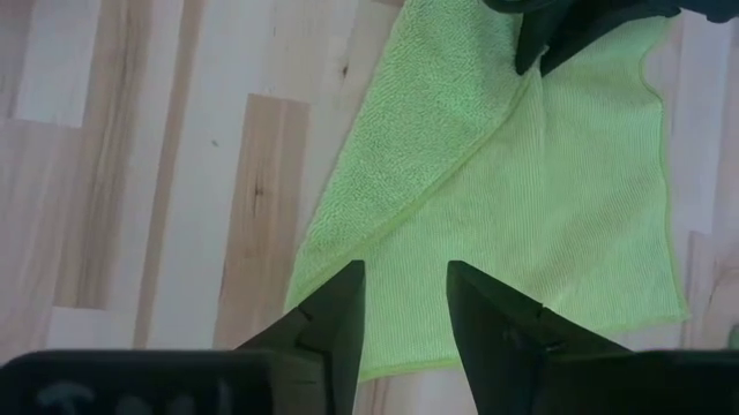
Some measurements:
Figure out the distance from the fingertips to the lime green towel at (499,173).
(A) 28.7 inches
(B) 6.8 inches
(C) 3.3 inches
(D) 13.9 inches
=> (B) 6.8 inches
